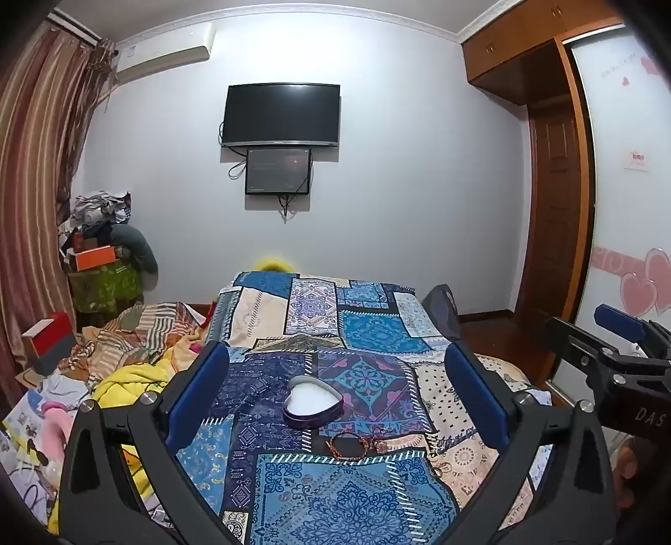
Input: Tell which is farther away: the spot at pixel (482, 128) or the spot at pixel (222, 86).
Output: the spot at pixel (482, 128)
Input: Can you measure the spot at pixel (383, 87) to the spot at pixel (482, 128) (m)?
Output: around 0.88 m
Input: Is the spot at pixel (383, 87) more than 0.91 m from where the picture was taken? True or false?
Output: true
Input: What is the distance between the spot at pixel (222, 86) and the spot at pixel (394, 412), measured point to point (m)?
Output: around 1.96 m
